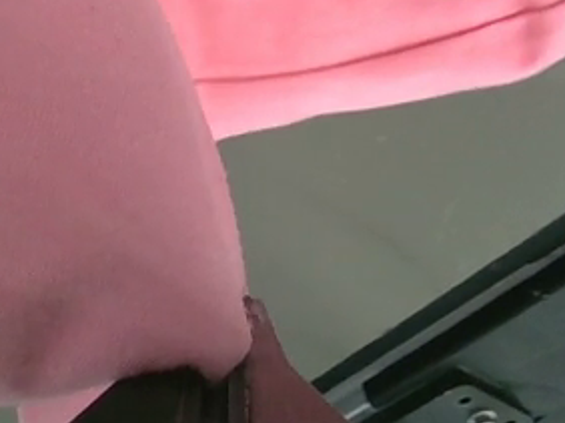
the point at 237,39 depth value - 21.4 cm
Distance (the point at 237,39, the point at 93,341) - 13.0 cm
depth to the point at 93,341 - 10.3 cm
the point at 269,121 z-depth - 23.5 cm
